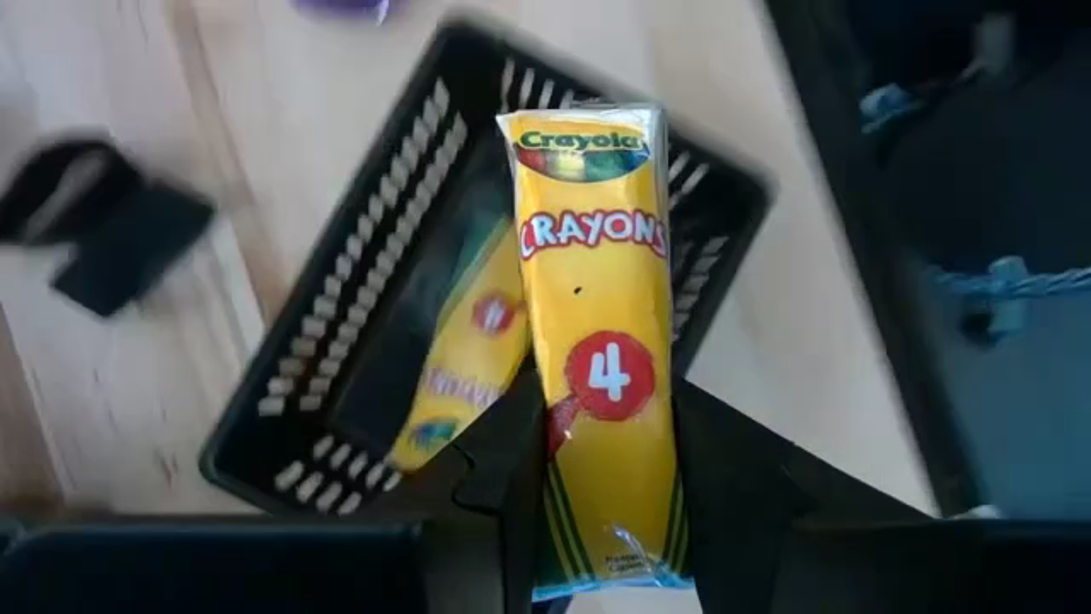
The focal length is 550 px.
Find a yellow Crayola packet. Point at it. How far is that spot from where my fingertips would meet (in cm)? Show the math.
Where the fingertips would meet: pixel (600, 407), depth ≈ 11.0 cm
Yellow Crayola packet: pixel (585, 152), depth ≈ 10.6 cm
Forward = object depth − fingertip depth = 10.6 − 11.0 = -0.4 cm
Right of the fingertips ≈ -0.3 cm
Down from the fingertips ≈ -5.0 cm
Distance = √(forward² + right² + down²) = √((-0.4)² + (-0.3)² + (-5.0)²) = 5.0 cm
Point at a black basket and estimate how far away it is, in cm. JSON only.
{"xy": [338, 359], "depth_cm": 18.7}
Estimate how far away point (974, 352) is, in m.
0.239
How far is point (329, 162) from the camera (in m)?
0.213
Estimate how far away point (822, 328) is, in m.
0.224
